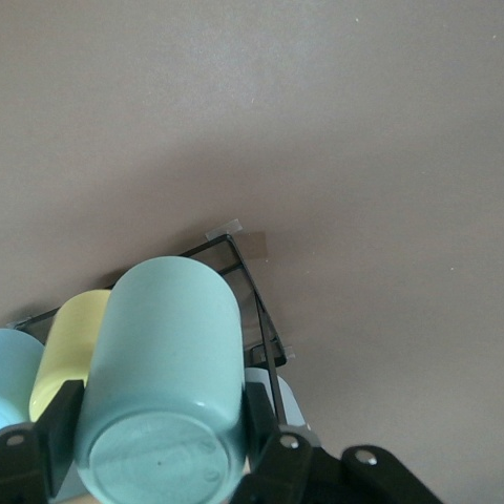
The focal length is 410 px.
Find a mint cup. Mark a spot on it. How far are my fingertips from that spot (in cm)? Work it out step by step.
Where the fingertips would meet: at (167, 401), depth ≈ 16.4 cm
Mint cup: at (160, 389), depth ≈ 12.4 cm
Ahead = object depth - fingertip depth = 12.4 - 16.4 = -4.0 cm
Right of the fingertips ≈ 0.1 cm
Down from the fingertips ≈ -1.8 cm
Total distance = √(ahead² + right² + down²) = √((-4.0)² + 0.1² + (-1.8)²) = 4.4 cm
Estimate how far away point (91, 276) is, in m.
0.36
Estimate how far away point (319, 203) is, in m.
0.33
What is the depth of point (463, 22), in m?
0.28
